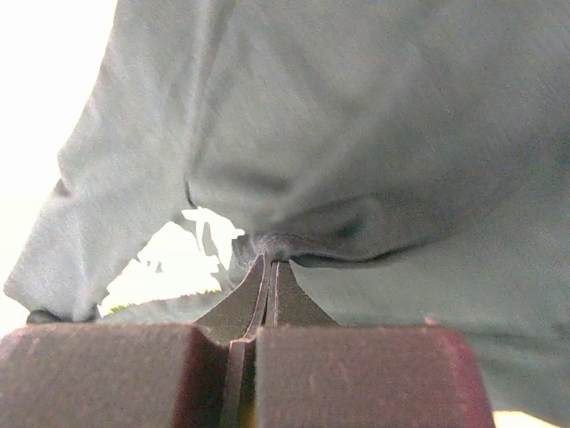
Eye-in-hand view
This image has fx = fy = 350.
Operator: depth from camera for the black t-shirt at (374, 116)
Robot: Approximately 15.3 cm.
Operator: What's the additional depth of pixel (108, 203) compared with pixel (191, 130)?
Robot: Pixel (108, 203) sits 8.0 cm further back.
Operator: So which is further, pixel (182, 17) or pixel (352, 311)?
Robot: It's pixel (352, 311).
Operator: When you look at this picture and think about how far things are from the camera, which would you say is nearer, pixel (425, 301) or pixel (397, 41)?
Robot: Pixel (397, 41), I think.
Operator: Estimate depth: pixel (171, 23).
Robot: Close to 18.1 cm.
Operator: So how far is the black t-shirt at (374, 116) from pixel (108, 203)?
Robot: Estimated: 23.2 cm.
